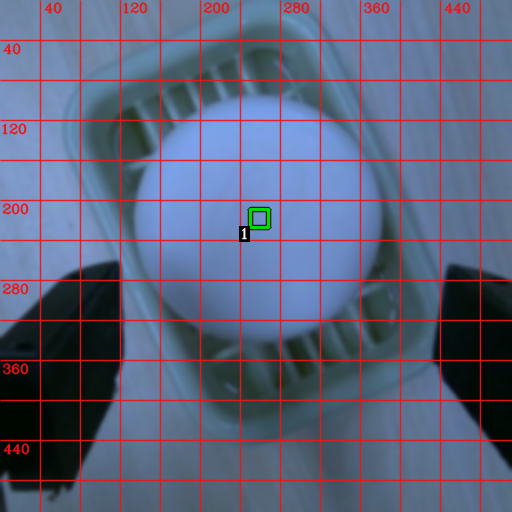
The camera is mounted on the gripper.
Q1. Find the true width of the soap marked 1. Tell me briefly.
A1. I'd estimate 6.2 cm.

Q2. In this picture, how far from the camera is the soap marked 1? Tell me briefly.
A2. The soap marked 1 sits about 11.5 cm away.

